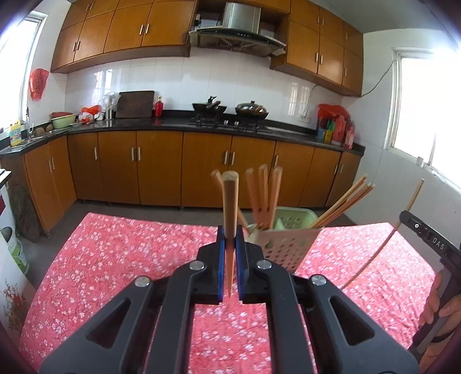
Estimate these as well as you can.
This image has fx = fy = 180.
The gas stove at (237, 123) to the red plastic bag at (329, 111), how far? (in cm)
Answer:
115.5 centimeters
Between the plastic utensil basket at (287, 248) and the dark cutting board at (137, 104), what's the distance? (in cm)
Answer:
181.6 centimeters
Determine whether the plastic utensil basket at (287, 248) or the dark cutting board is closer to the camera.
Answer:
the plastic utensil basket
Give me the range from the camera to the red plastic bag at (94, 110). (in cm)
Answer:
133.8 centimeters
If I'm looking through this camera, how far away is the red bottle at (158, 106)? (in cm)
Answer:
149.7 centimeters
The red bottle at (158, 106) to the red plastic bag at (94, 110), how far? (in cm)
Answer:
77.3 centimeters
